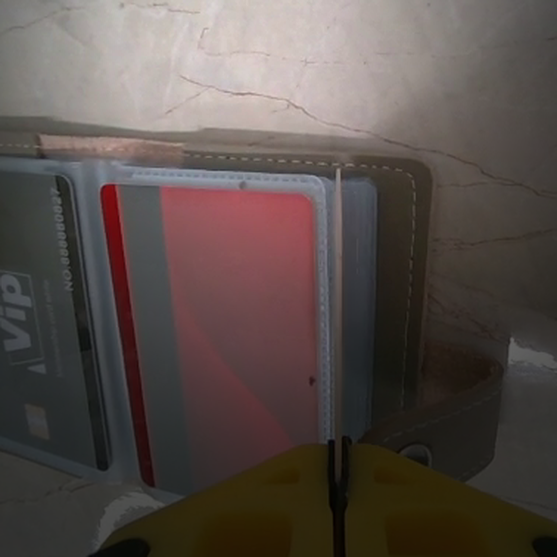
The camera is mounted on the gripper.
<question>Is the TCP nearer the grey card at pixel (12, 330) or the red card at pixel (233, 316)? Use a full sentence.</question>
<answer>Between the red card at pixel (233, 316) and the grey card at pixel (12, 330), the end-of-arm tool is nearest to the red card.</answer>
